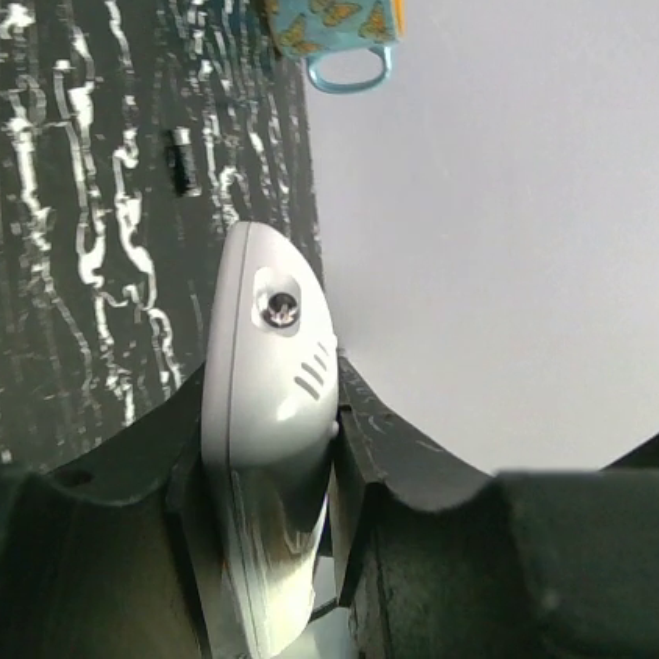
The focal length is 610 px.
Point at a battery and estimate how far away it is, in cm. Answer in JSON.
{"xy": [183, 160], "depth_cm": 37.8}
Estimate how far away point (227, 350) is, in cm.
9.2
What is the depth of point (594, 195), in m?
0.676
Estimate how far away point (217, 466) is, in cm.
9.2
